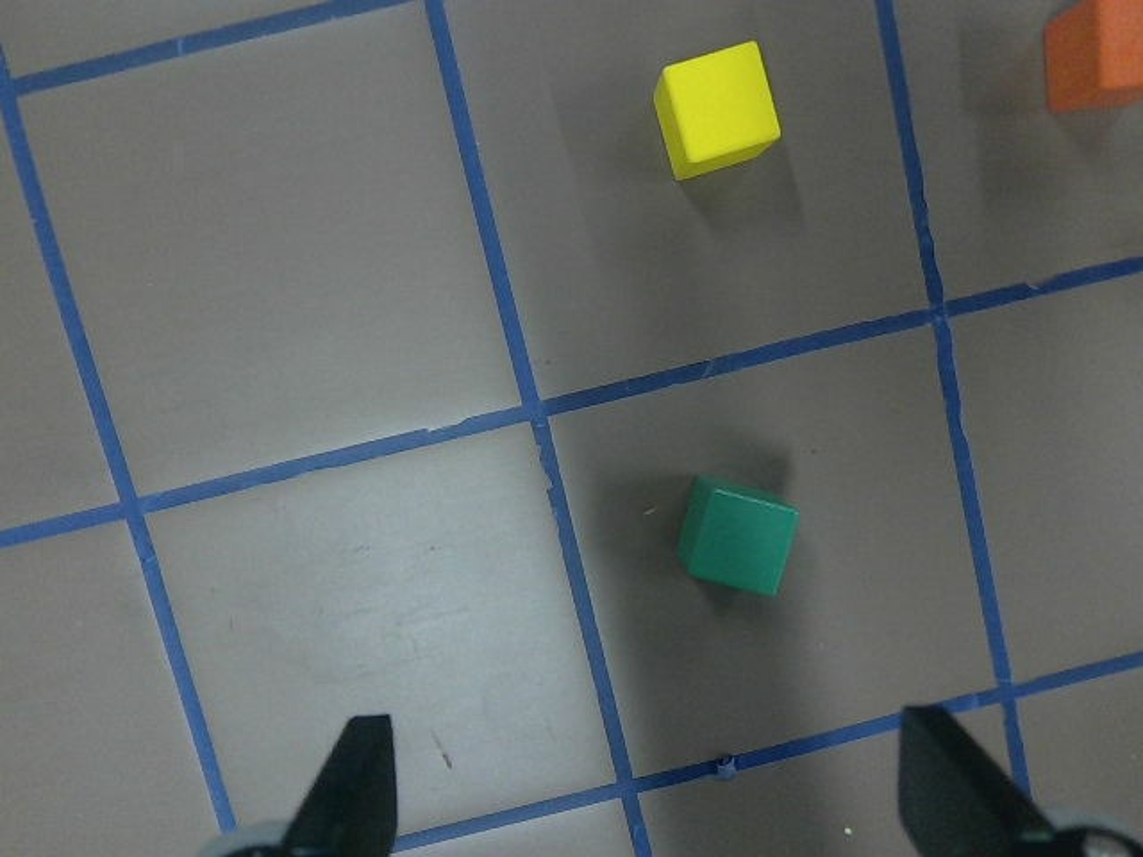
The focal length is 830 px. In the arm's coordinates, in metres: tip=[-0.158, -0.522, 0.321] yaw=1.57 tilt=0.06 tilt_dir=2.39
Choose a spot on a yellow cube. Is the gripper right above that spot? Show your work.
Yellow cube: pixel (717, 108)
Spot straight below the gripper: (579, 492)
Error right in the image: about 0.072 m
Error up in the image: about 0.201 m
Image right, in the arm's axes = (cos(yaw), sin(yaw)) = (cos(1.57), sin(1.57)) = (0.001, 1.000)
Image up, in the arm's axes = (-sin(yaw), cos(yaw)) = (-1.000, 0.001)
Move = error right * image right + error up * image up = 0.072 * (0.001, 1.000) + 0.201 * (-1.000, 0.001) = (-0.201, 0.072) m
Goal = tip + move = (-0.158, -0.522) + (-0.201, 0.072) = (-0.359, -0.450) m
Length of the move = sqrt((-0.201)^2 + 0.072^2) = 0.214 m
Lined up (within 0.02 m)? 0.214 >= 0.02, so no
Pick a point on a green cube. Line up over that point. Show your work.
Green cube: pixel (738, 536)
Spot straight below the gripper: (579, 492)
Error right in the image: about 0.083 m
Error up in the image: about -0.020 m
Image right, in the arm's axes = (cos(yaw), sin(yaw)) = (cos(1.57), sin(1.57)) = (0.001, 1.000)
Image up, in the arm's axes = (-sin(yaw), cos(yaw)) = (-1.000, 0.001)
Move = error right * image right + error up * image up = 0.083 * (0.001, 1.000) + (-0.020) * (-1.000, 0.001) = (0.020, 0.083) m
Goal = tip + move = (-0.158, -0.522) + (0.020, 0.083) = (-0.138, -0.439) m
Length of the move = sqrt(0.020^2 + 0.083^2) = 0.085 m
Lined up already (within 0.02 m)? 0.085 >= 0.02, so no
